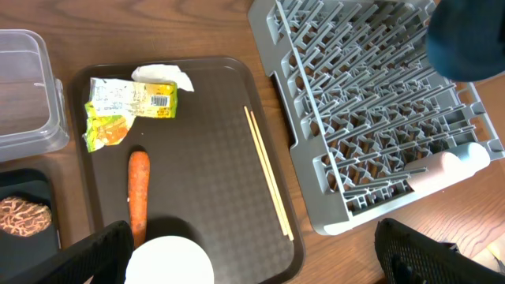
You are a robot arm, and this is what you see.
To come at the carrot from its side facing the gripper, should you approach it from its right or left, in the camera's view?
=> Right
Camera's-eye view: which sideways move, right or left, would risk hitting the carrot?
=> Left
